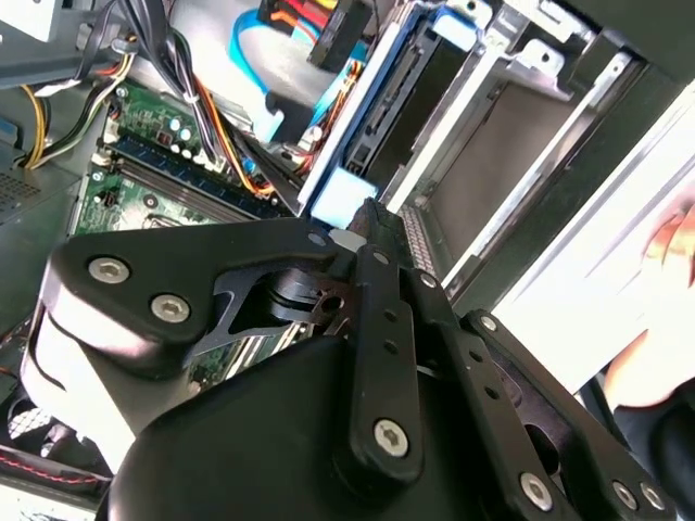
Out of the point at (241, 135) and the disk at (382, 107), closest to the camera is the disk at (382, 107).
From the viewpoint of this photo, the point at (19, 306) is 35cm away.
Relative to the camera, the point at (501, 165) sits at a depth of 25cm.
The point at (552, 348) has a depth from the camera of 44cm.
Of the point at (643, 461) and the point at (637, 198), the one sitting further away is the point at (643, 461).
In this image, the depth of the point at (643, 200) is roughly 36cm.
